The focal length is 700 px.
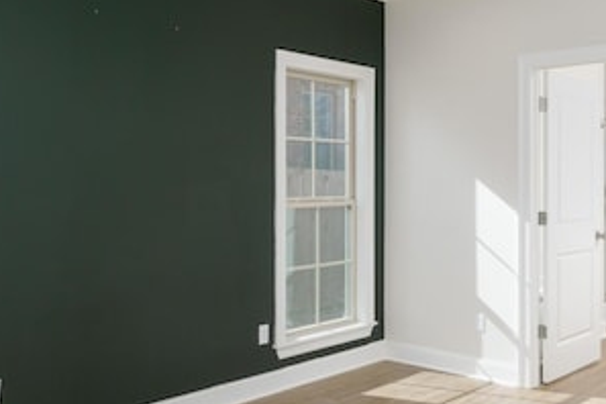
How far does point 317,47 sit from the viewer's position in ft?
15.7

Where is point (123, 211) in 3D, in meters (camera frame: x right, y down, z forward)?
(-0.92, 0.05, 3.87)

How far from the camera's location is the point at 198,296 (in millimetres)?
4181

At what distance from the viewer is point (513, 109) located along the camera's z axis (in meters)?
4.47

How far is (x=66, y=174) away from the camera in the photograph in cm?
365

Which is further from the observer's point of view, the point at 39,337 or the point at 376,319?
the point at 376,319

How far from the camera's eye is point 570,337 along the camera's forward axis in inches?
186

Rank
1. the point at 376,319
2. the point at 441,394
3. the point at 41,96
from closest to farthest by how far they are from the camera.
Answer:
the point at 41,96 < the point at 441,394 < the point at 376,319

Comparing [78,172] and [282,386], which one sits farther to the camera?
[282,386]

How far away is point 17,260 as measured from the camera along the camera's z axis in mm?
3495

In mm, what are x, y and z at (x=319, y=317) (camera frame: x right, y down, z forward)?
(131, 802, 4954)

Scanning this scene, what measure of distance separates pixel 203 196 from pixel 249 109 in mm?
630

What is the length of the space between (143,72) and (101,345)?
1443mm

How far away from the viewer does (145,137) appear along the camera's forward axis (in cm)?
395

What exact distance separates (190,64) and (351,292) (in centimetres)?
204

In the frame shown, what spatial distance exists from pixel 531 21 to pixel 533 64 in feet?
0.91

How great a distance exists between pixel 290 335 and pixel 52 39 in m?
2.27

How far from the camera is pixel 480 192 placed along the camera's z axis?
4684mm

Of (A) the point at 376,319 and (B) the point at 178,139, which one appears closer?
(B) the point at 178,139

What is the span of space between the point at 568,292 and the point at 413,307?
1.11 metres

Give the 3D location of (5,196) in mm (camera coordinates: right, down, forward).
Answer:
(-1331, -26, 3452)

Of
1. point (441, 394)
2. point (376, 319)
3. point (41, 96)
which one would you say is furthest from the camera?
point (376, 319)

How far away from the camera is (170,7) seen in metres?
4.04
